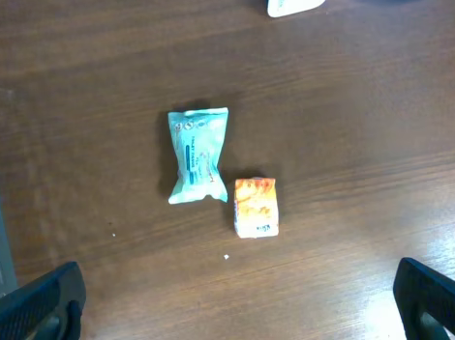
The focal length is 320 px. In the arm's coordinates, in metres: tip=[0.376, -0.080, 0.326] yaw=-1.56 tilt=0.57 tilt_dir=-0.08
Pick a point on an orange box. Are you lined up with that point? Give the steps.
Orange box: at (255, 190)
Where the gripper would land: (227, 218)
Offset right in the picture ~ 0.034 m
Offset up in the picture ~ 0.038 m
Picture right, in the arm's axes = (cos(yaw), sin(yaw)) = (cos(-1.56), sin(-1.56)) = (0.011, -1.000)
Picture up, in the arm's axes = (-sin(yaw), cos(yaw)) = (1.000, 0.011)
Move = offset right * picture right + offset up * picture up = 0.034 * (0.011, -1.000) + 0.038 * (1.000, 0.011) = (0.038, -0.034) m
New position = tip + move = (0.376, -0.080) + (0.038, -0.034) = (0.414, -0.114) m
Length of the move = sqrt(0.038**2 + (-0.034)**2) = 0.051 m
Lined up (within 0.02 m)? 0.051 >= 0.02, so no
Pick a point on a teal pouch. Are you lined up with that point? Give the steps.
Teal pouch: at (197, 126)
Where the gripper would land: (227, 218)
Offset right in the picture ~ -0.040 m
Offset up in the picture ~ 0.117 m
Picture right, in the arm's axes = (cos(yaw), sin(yaw)) = (cos(-1.56), sin(-1.56)) = (0.011, -1.000)
Picture up, in the arm's axes = (-sin(yaw), cos(yaw)) = (1.000, 0.011)
Move = offset right * picture right + offset up * picture up = -0.040 * (0.011, -1.000) + 0.117 * (1.000, 0.011) = (0.117, 0.041) m
New position = tip + move = (0.376, -0.080) + (0.117, 0.041) = (0.493, -0.039) m
Length of the move = sqrt(0.117**2 + 0.041**2) = 0.124 m
Lined up (within 0.02 m)? 0.124 >= 0.02, so no
